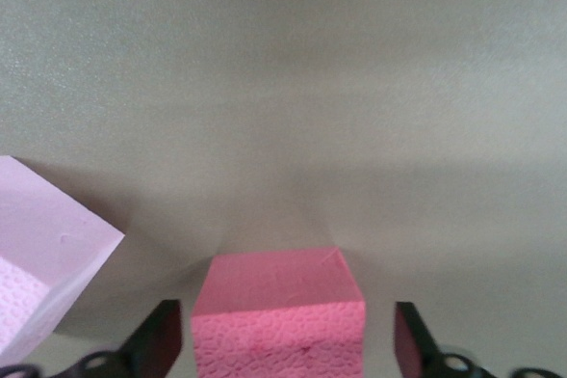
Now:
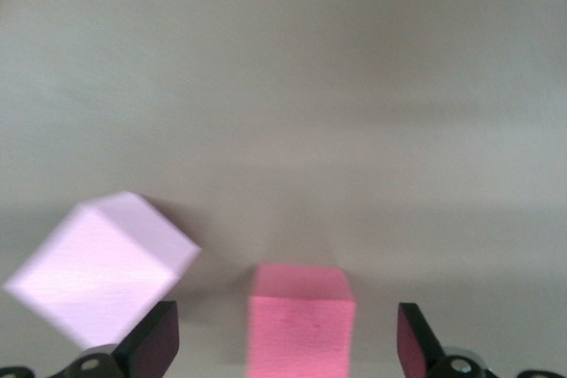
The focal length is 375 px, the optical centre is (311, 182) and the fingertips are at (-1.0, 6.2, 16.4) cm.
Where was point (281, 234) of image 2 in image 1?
[248, 205]
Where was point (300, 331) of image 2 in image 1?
[281, 361]
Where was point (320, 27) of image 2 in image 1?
out of view
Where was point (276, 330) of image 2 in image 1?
[240, 367]
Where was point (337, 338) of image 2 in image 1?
[342, 365]
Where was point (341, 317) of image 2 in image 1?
[344, 329]
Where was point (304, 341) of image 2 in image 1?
[290, 375]
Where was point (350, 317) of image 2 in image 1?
[359, 327]
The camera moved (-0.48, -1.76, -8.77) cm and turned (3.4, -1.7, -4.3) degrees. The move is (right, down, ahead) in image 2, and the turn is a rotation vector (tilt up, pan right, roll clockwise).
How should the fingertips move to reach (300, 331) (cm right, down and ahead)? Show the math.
Same point in image 1: (281, 361)
Lens distortion: small
Without the rotation = (281, 361) rotated by (-3.4, 1.7, 4.3) degrees = (277, 386)
Shift in y = 386 - 331 = 55 px
Pixels from centre = 386 - 182 = 204 px
Depth = (focal length * move down - pixels from centre * move ahead) / shift = (375 * (-1.76) - 204 * (-8.77)) / 55 = (-660 - (-1789.08)) / 55 = 1129.08 / 55 = 20.5 cm
Right of the camera = (x - centre x) * depth / focal length = (300 - 311) * 20.5 / 375 = -0.6 cm
Down from the camera = (y - centre y) * depth / focal length = (331 - 182) * 20.5 / 375 = 8.1 cm
Offset = (right, down, depth) - fingertips = (-0.6, 8.1, 20.5) - (-1.0, 6.2, 16.4) = (0.4, 1.9, 4.1) cm
Between the fingers? no
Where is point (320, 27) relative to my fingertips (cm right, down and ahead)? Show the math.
Same point in image 1: out of view, so can't triangulate
Estimated depth ≈ 24.8 cm
Right of the camera = (x - centre x) * depth / focal length = (320 - 311) * 24.8 / 375 = 0.6 cm
Down from the camera = (y - centre y) * depth / focal length = (27 - 182) * 24.8 / 375 = -10.3 cm
Offset = (right, down, depth) - fingertips = (0.6, -10.3, 24.8) - (-1.0, 6.2, 16.4) = (1.6, -16.5, 8.4) cm
Between the fingers? no
